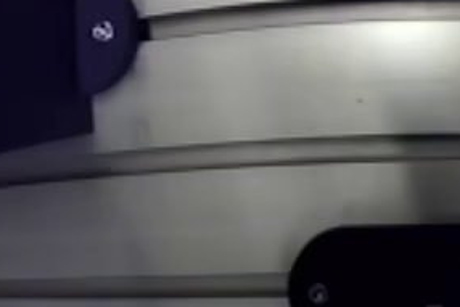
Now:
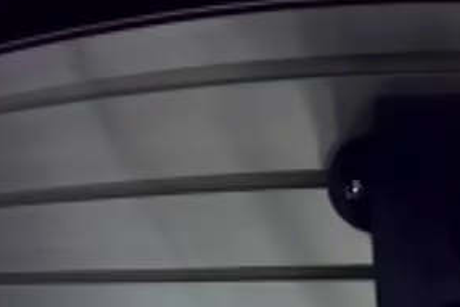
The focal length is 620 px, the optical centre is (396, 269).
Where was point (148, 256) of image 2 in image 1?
out of view
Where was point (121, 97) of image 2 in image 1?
out of view
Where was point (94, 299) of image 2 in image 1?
out of view
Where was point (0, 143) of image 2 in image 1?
out of view
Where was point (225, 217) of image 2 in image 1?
out of view
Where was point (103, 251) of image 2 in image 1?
out of view
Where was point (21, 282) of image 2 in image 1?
out of view
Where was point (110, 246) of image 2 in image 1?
out of view
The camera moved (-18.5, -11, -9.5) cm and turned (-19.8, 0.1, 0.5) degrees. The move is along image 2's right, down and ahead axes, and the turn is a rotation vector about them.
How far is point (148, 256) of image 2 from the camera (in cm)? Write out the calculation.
In image 1: out of view, so can't triangulate
Depth by eye: about 28.4 cm
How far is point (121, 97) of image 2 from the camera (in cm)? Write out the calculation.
In image 1: out of view, so can't triangulate
Depth by eye: about 23.4 cm
